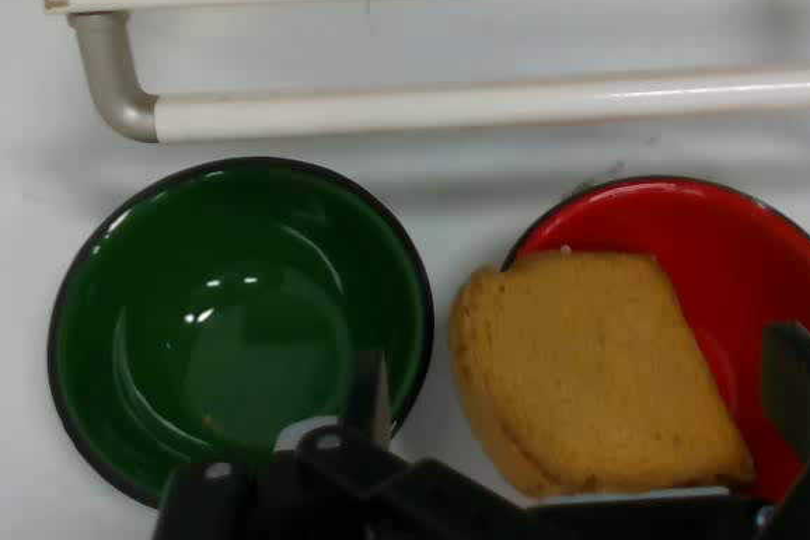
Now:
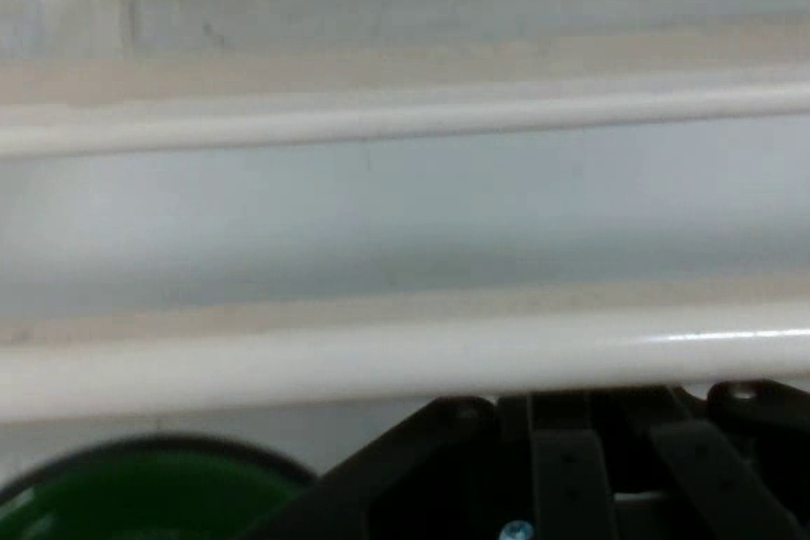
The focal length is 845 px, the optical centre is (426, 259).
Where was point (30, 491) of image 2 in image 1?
[192, 179]
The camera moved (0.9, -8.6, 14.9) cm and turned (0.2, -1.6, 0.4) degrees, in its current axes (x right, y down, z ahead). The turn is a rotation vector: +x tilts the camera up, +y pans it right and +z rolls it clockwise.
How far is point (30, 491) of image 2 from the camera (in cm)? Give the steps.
Same point in image 1: (192, 179)
Lens distortion: small
With the camera's turn undone = (192, 179) rotated by (-0.2, 1.6, -0.4) degrees = (217, 184)
Parallax in y = 184 - 491 = -307 px
Pixels from centre = 184 - 259 = -75 px
Depth = (focal length * move down - pixels from centre * move ahead) / parallax = (845 * (-8.6) - (-75) * 14.9) / (-307) = (-7267 - (-1117.5)) / (-307) = -6149.5 / (-307) = 20.0 cm
